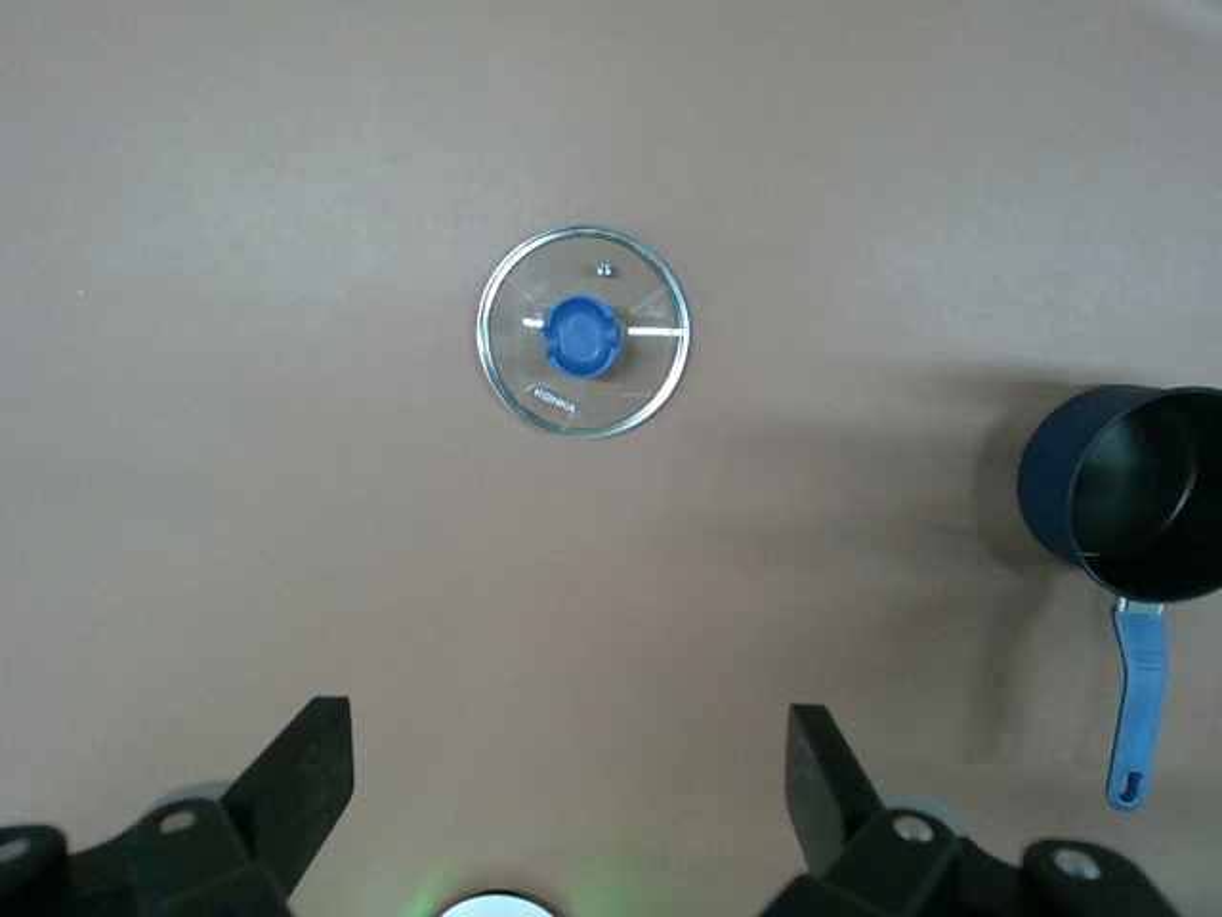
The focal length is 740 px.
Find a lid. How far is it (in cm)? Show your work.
Pixel: (583, 356)
Opposite edges: (583, 226), (583, 438)
Size in the image = 438 - 226 = 212 px
True size ≈ 17.2 cm
Distance = focal length * true size / size in the image = 740 * 17.2 / 212 = 60.0 cm
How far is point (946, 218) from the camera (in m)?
0.597
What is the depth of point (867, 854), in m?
0.100
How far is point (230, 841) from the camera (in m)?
0.101
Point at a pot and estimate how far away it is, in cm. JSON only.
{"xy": [1127, 495], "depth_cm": 63.5}
